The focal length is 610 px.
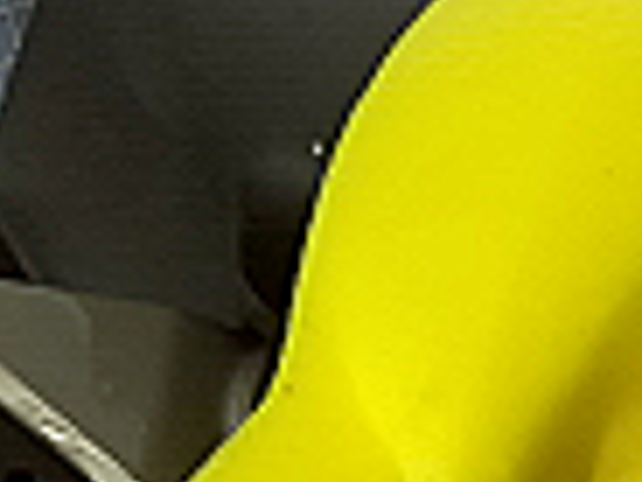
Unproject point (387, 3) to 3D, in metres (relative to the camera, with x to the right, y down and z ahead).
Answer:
(0.024, -0.085, 0.218)

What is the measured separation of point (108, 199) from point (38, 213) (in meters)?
0.08

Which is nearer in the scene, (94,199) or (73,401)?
(73,401)

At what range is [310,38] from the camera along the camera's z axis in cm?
23.6

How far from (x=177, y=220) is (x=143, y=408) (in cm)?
14.0

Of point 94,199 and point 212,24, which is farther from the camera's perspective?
point 94,199

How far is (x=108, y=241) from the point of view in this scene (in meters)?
0.36

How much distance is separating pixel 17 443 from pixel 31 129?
27.7 cm

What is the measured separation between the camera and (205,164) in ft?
0.94

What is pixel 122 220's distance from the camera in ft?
1.16

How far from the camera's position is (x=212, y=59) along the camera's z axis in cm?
26.3

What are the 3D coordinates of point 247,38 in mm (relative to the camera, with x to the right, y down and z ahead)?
(-29, -82, 251)

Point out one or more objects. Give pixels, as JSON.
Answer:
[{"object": "bright yellow sponge", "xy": [610, 247]}]

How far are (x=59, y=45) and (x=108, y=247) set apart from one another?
0.416 ft

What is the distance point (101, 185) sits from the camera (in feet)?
1.20

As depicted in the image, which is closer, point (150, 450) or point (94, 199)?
point (150, 450)

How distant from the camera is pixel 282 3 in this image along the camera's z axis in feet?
0.78

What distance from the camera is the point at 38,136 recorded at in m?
0.40
